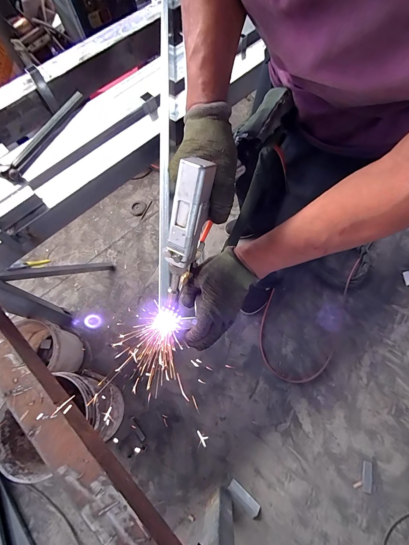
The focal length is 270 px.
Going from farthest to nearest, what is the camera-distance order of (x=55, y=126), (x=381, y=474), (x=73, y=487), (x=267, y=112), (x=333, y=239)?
(x=381, y=474) → (x=55, y=126) → (x=73, y=487) → (x=267, y=112) → (x=333, y=239)

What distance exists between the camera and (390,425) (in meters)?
1.079

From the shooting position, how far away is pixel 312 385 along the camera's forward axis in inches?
45.46

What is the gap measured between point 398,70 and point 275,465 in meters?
1.243

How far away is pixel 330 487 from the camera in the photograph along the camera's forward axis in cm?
103.0

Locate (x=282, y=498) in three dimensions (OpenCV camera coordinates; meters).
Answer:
(0.294, 0.850, 1.027)

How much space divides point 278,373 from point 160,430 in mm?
548

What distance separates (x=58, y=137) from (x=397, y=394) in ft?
5.078

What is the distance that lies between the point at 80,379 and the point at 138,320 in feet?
1.398

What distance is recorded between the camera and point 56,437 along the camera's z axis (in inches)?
22.38

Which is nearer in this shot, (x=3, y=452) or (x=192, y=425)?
(x=3, y=452)

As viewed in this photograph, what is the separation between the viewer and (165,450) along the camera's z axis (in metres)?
1.100

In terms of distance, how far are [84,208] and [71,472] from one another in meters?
0.605

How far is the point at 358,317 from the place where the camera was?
1243 mm

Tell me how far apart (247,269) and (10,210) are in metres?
0.580

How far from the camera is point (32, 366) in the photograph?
0.649 m

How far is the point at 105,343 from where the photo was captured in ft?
4.223

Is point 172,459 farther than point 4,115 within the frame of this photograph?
Yes

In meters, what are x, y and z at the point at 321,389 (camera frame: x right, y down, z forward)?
(0.493, 0.490, 1.146)

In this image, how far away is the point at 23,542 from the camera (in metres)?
1.011

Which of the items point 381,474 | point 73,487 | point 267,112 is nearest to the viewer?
point 267,112

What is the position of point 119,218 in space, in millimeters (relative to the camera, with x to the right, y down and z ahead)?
(-472, -300, 1514)

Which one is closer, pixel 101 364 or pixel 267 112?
pixel 267 112
